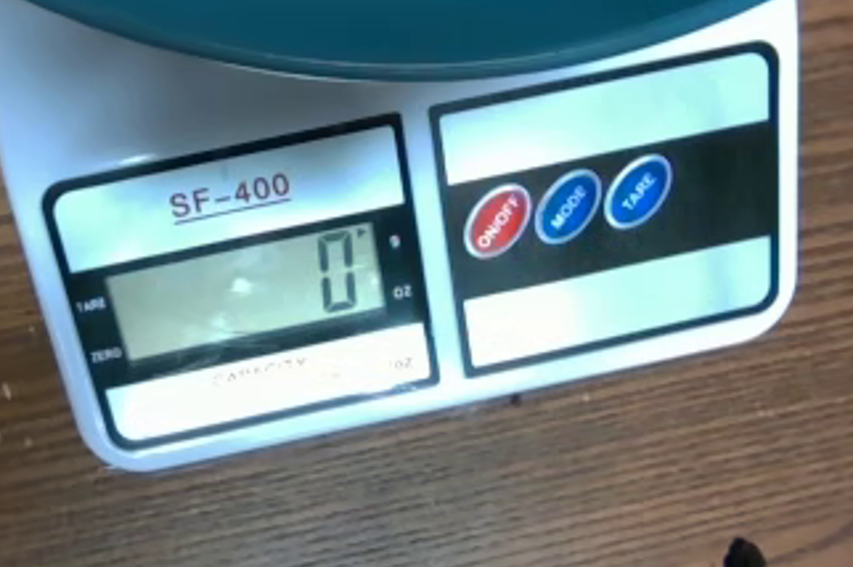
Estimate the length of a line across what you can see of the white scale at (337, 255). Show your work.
Actual span ≈ 15.5 cm
Edge pixels: (18, 220), (796, 242)
Apparent span = √((796 - 18)² + (242 - 220)²) = 778 px
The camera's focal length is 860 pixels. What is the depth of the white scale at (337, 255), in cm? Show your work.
Depth = focal length · actual span / apparent span = 860 · 15.5 / 778 = 17.1 cm
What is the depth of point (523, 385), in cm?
18.1
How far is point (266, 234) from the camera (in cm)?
16.5
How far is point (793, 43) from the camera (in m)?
0.164
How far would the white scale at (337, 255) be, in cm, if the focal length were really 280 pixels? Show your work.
Depth = focal length · actual span / apparent span = 280 · 15.5 / 778 = 5.6 cm
